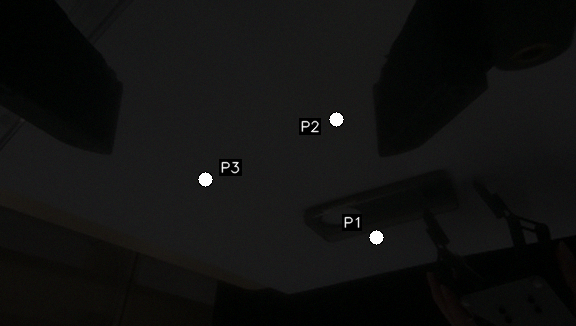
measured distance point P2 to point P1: 24.9 centimetres.
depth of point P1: 46.5 centimetres.
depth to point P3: 34.1 centimetres.
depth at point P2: 27.5 centimetres.
